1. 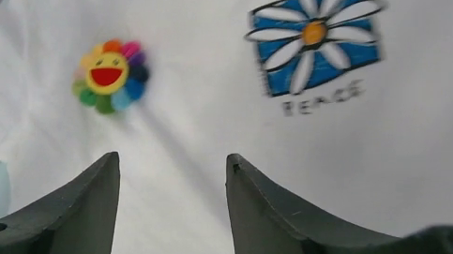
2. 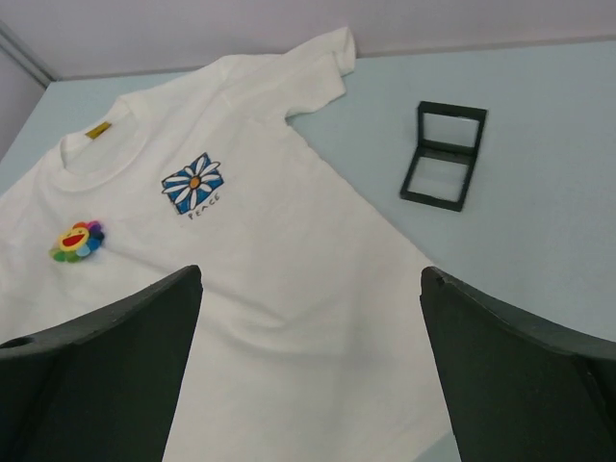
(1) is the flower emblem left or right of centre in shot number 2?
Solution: Left
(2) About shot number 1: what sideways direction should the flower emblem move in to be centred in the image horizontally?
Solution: Left
